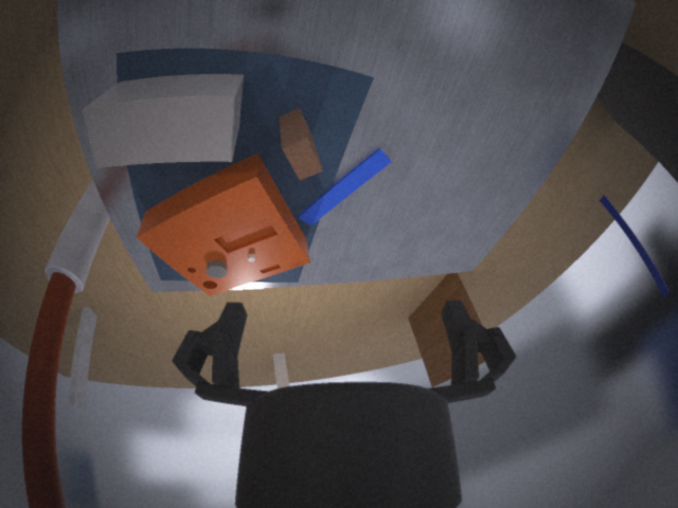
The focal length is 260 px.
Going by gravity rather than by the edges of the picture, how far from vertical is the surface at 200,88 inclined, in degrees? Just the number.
0
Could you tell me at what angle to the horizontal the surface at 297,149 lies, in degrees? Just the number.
1
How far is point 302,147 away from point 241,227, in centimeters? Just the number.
12.9
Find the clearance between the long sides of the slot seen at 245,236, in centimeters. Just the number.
3.0
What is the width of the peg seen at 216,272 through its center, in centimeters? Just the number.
2.9
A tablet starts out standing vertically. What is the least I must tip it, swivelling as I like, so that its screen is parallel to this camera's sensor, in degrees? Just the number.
36
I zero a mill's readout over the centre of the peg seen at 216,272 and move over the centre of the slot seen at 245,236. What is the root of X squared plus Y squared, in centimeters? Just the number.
7.1
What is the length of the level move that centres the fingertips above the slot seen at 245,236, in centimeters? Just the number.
13.2
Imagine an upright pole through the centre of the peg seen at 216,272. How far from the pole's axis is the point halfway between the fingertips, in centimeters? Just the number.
20.2
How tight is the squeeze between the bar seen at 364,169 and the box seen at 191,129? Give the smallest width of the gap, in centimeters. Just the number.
13.6
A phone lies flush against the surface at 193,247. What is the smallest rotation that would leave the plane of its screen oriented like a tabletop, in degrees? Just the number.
0
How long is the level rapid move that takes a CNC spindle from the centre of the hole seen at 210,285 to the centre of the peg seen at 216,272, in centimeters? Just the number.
4.9
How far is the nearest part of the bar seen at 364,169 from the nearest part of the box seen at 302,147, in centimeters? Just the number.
6.9
